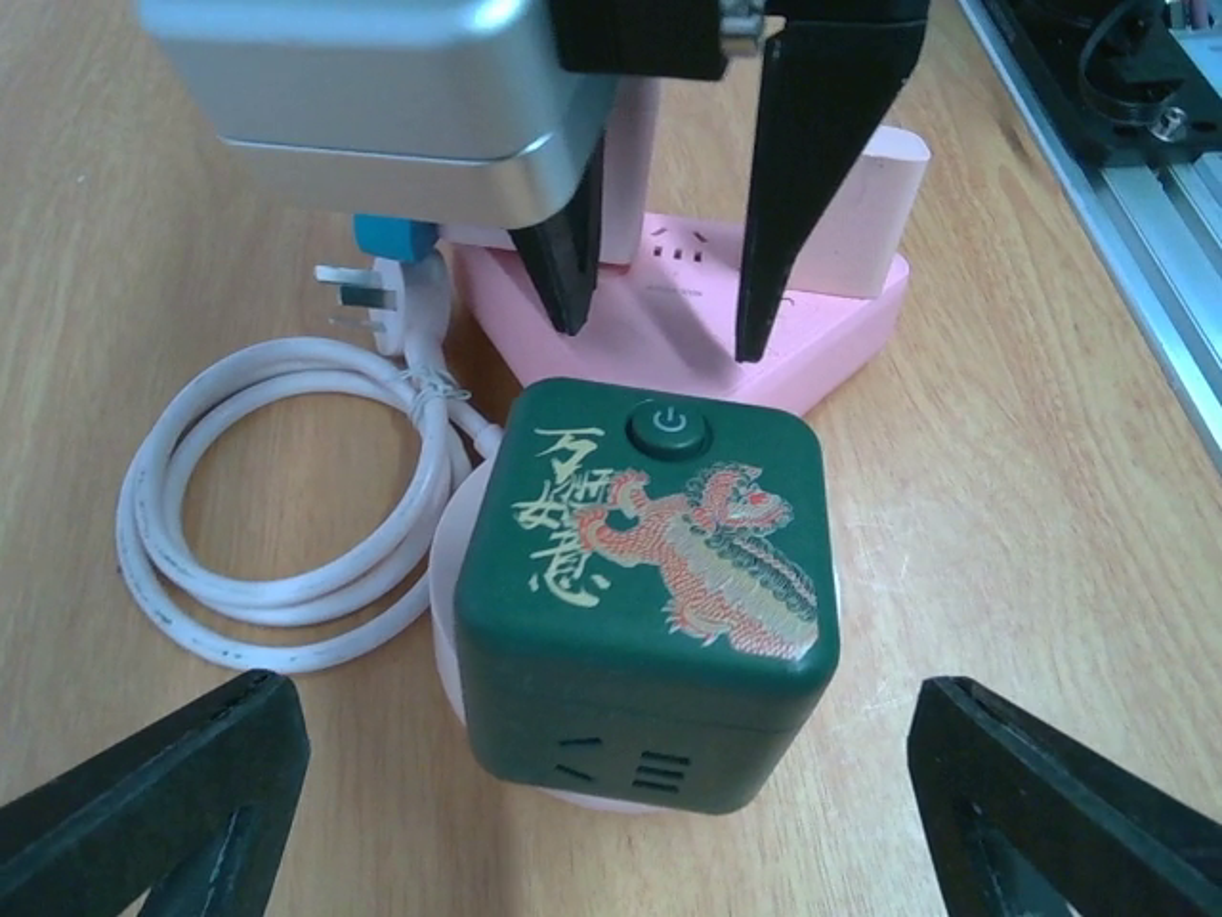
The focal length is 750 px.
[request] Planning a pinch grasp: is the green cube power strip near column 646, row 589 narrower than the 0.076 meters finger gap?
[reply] Yes.
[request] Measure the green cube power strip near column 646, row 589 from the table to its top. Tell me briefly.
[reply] Its top is 0.110 meters up.
